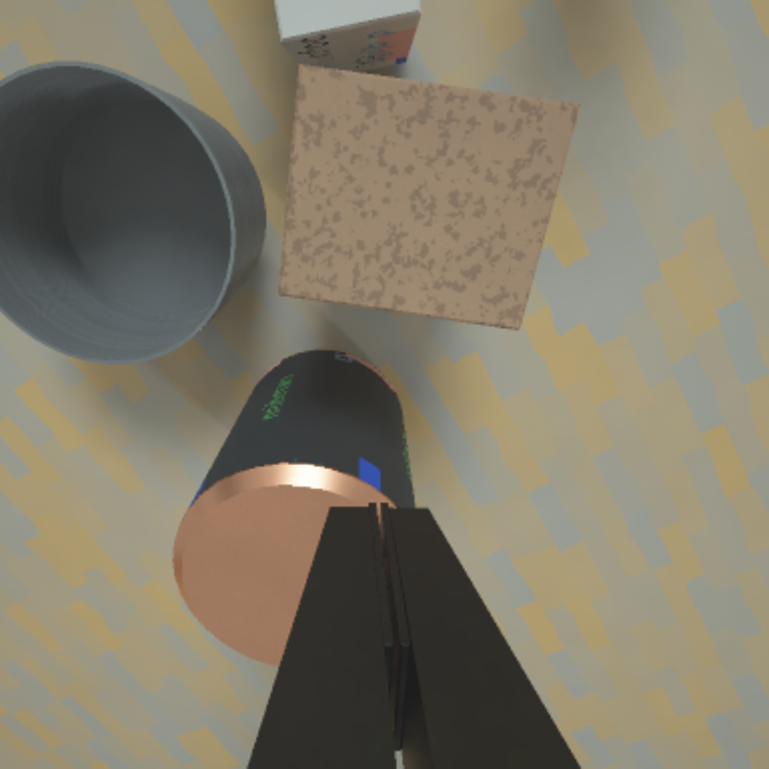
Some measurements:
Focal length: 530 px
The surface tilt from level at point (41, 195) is 88°.
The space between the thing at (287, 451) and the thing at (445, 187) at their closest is 0.046 m.
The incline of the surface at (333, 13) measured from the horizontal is 0°.
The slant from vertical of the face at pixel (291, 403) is 0°.
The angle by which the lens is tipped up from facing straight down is 21°.
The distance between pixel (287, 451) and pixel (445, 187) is 0.080 m.
